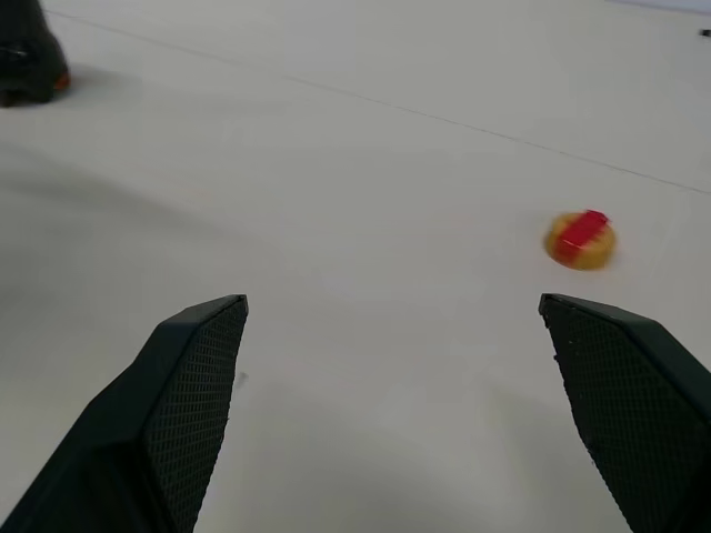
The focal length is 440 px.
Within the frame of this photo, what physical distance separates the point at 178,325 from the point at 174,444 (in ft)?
0.065

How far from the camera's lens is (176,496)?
63mm

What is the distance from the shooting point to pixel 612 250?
0.677 feet

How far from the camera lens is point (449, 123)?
308mm

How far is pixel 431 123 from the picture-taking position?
308mm

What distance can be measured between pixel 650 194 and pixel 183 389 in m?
0.278

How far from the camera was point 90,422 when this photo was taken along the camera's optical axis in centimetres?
5.7

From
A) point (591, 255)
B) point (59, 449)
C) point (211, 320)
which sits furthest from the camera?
point (591, 255)

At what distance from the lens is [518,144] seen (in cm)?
29.0

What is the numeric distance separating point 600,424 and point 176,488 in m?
0.072

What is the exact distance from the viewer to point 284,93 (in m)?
0.336

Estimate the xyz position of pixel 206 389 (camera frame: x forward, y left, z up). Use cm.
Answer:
(7.5, 2.5, -2.1)

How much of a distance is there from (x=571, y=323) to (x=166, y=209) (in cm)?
20.9

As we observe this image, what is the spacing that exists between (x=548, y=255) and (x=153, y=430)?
0.665 feet

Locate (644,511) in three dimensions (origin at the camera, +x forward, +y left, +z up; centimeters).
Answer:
(6.7, -4.5, -3.8)

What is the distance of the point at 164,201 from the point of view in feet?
0.787

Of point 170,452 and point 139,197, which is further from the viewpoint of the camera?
point 139,197

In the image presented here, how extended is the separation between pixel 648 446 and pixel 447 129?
266mm

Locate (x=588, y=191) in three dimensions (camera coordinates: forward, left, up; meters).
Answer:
(0.255, -0.137, 0.043)

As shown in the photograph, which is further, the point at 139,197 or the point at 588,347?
the point at 139,197

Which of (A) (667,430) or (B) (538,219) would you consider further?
(B) (538,219)

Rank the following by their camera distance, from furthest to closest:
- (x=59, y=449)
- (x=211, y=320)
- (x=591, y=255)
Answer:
(x=591, y=255)
(x=211, y=320)
(x=59, y=449)

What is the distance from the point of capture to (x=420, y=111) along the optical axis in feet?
1.055
